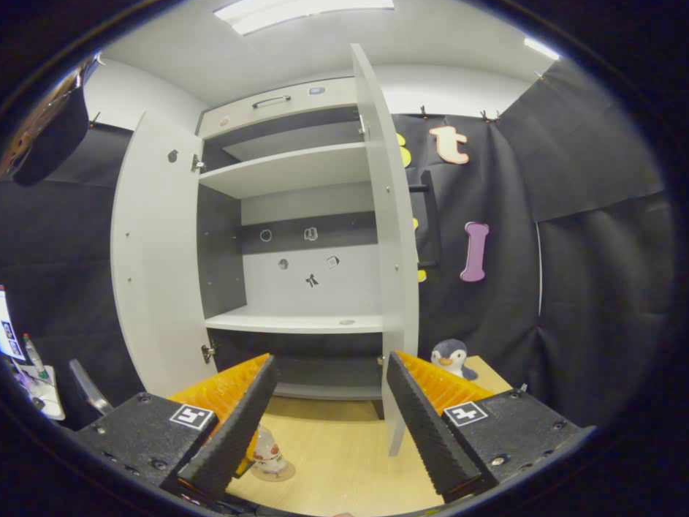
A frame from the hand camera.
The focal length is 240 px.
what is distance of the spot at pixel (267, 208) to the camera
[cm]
about 78.8cm

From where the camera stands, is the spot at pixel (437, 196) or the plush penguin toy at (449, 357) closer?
the plush penguin toy at (449, 357)

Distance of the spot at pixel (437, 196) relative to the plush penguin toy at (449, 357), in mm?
about 750mm

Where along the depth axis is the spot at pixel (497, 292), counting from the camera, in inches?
about 37.6in

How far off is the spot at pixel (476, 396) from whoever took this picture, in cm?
about 7.9cm

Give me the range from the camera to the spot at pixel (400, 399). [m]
about 0.109m

